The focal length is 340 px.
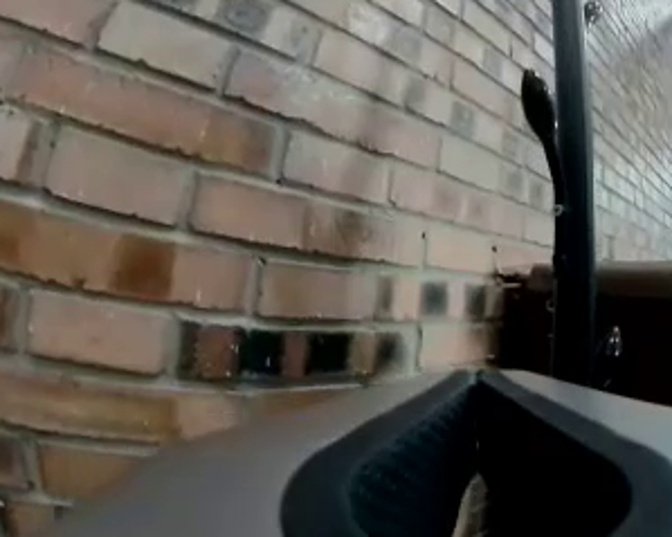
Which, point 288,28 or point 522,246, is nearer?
point 288,28

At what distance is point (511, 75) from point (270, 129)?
16.02 inches

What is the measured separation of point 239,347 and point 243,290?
0.165 feet

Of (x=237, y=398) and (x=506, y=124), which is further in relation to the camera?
(x=506, y=124)

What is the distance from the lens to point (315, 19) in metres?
0.32

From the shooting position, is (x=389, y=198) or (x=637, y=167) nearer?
(x=389, y=198)

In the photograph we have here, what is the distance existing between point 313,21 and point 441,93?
7.30 inches

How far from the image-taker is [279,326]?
343mm

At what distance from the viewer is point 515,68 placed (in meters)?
0.45

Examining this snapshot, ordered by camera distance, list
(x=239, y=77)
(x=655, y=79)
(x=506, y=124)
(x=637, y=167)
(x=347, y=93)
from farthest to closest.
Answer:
1. (x=655, y=79)
2. (x=637, y=167)
3. (x=506, y=124)
4. (x=347, y=93)
5. (x=239, y=77)

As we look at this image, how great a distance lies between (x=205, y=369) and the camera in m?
0.32

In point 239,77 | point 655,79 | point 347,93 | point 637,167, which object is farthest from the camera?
point 655,79

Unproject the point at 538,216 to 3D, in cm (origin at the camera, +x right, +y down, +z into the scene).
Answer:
(33.0, -8.0, 49.2)

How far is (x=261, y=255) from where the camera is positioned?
0.33 metres

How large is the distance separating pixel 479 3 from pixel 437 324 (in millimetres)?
507

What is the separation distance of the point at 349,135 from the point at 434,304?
0.736 feet

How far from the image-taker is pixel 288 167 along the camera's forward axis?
0.33 m

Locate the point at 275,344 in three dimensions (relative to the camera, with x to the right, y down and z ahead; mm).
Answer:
(-58, 71, 342)

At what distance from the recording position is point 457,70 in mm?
402

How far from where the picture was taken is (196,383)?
31.7 cm

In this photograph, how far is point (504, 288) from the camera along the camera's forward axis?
466 mm

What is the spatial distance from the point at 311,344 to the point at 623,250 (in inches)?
32.08

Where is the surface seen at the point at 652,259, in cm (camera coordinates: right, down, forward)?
(100.1, 1.5, 78.6)
